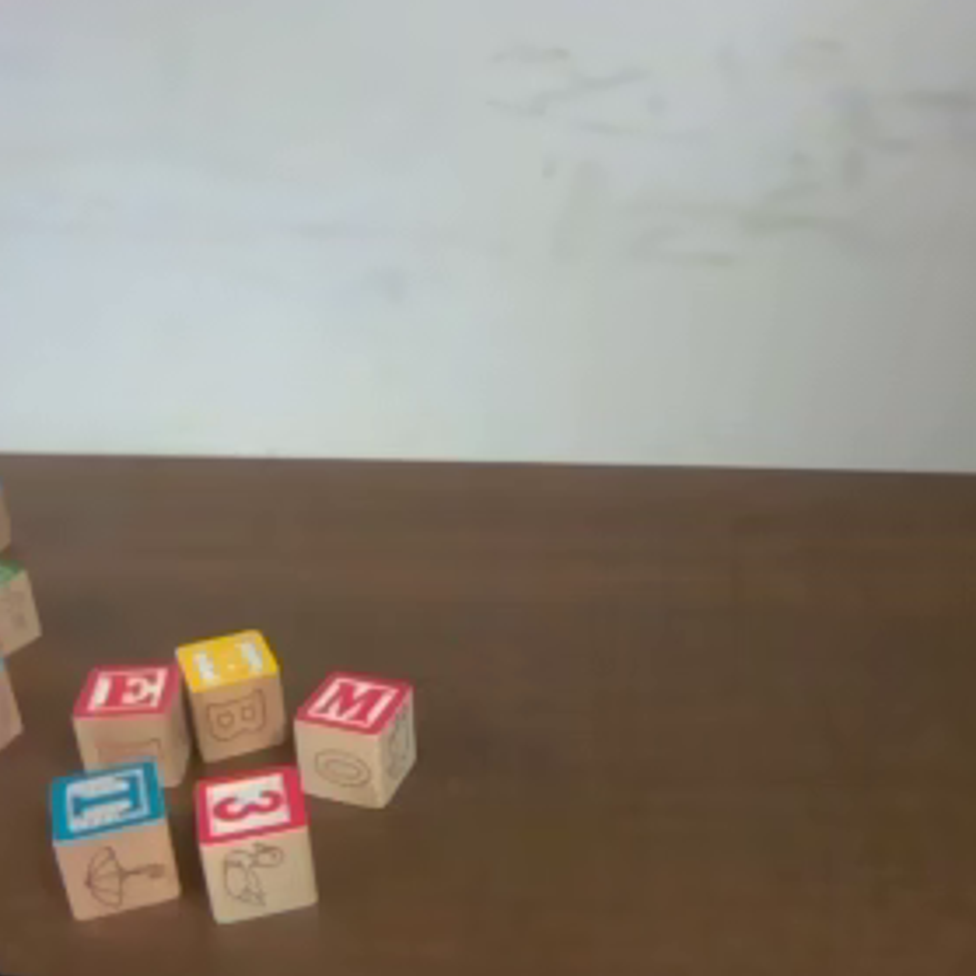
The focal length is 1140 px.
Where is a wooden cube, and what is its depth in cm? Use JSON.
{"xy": [106, 806], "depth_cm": 32.7}
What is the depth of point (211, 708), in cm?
38.6
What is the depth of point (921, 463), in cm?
62.9
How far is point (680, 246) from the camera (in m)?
0.573
